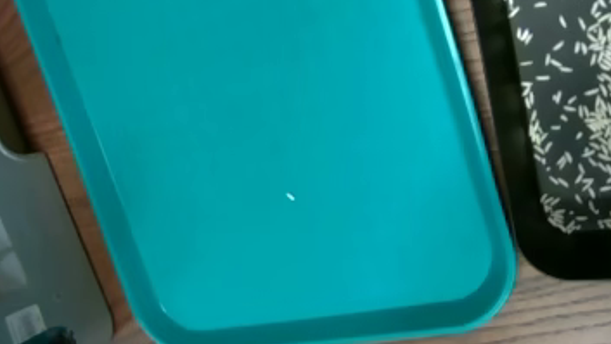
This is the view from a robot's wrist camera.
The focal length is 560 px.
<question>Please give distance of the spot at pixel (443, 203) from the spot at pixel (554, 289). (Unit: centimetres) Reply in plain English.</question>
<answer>Taking depth into account, the spot at pixel (443, 203) and the spot at pixel (554, 289) are 7.9 centimetres apart.</answer>
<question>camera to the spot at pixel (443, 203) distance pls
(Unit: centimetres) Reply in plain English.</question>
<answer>In this image, the depth of the spot at pixel (443, 203) is roughly 32.7 centimetres.</answer>
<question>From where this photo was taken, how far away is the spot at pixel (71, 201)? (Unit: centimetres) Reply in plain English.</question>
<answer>Measured from the camera, the spot at pixel (71, 201) is 48.5 centimetres away.</answer>
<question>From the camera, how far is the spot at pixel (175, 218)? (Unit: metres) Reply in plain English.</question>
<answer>In this image, the depth of the spot at pixel (175, 218) is roughly 0.430 metres.</answer>
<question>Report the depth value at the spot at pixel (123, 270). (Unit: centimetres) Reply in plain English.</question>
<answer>The distance from the camera to the spot at pixel (123, 270) is 45.2 centimetres.</answer>
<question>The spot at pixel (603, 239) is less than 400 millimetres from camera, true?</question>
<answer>yes</answer>
